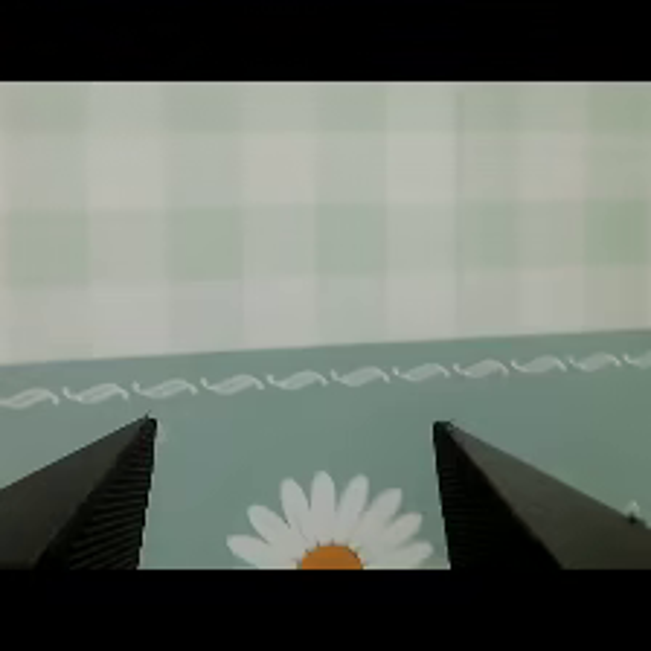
point (605, 437) observed depth - 0.40 m
point (126, 422) distance to camera - 0.35 m
distance camera to point (135, 332) - 0.35 m
sensor-to-point (405, 213) distance - 0.38 m
distance camera to point (36, 207) - 0.34 m
viewer distance to point (510, 149) - 0.39 m
